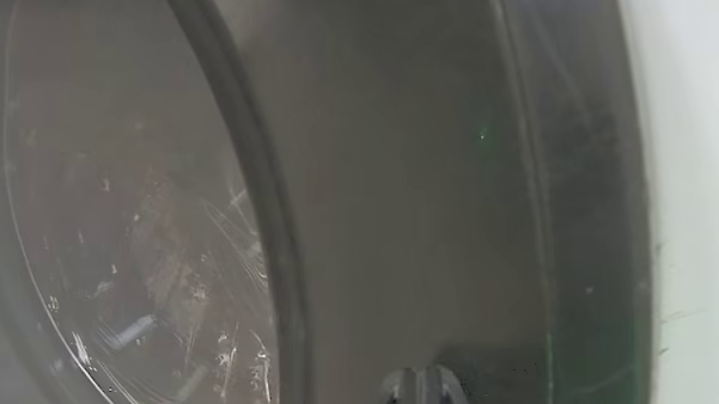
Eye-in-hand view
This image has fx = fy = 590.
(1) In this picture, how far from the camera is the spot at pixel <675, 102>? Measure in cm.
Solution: Its depth is about 14.1 centimetres.
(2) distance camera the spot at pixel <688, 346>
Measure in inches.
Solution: Approximately 5.7 inches.
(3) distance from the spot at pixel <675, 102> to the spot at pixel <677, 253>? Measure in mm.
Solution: 36 millimetres or so.
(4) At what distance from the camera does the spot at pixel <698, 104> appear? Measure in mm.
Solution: Maybe 138 millimetres.
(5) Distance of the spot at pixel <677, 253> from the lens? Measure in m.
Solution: The depth is 0.144 metres.
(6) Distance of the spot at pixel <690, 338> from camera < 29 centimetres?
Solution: yes
